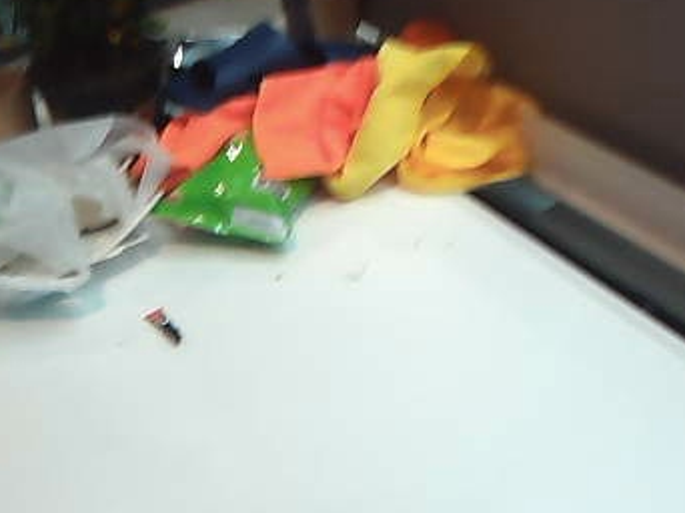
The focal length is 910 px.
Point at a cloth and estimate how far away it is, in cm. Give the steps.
Location: (311, 111)
Endpoints: (255, 133), (363, 112)
Span in pixels = sqrt((363 - 255)^2 + (133 - 112)^2) = 110 px
Actual span ≈ 11.6 cm
Distance from the camera = focal length * actual span / span in pixels = 910 * 11.6 / 110 = 96.0 cm
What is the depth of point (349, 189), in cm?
93.1
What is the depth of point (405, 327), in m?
0.78
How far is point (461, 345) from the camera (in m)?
0.76
